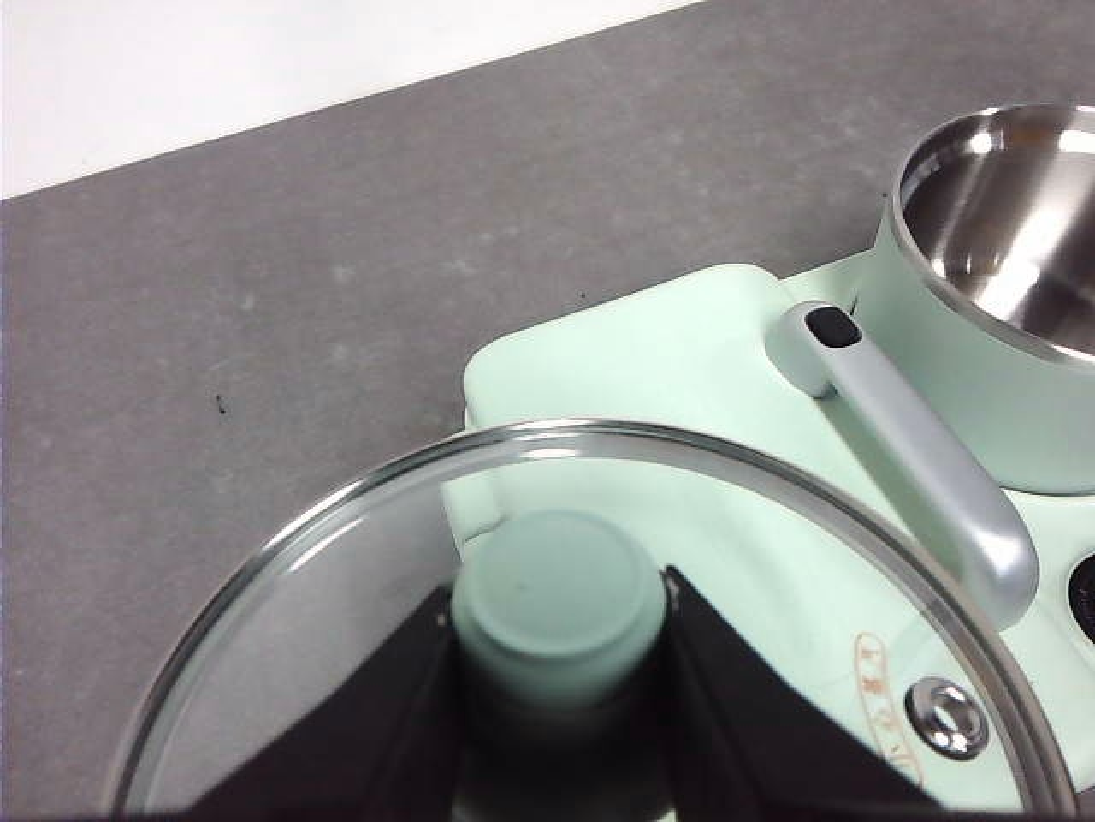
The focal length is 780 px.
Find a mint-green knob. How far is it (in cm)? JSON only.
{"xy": [560, 595], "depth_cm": 10.4}
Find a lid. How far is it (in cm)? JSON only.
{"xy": [846, 607], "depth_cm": 15.3}
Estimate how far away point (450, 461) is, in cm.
16.8
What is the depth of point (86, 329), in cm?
51.3
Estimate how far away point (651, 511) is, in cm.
16.8
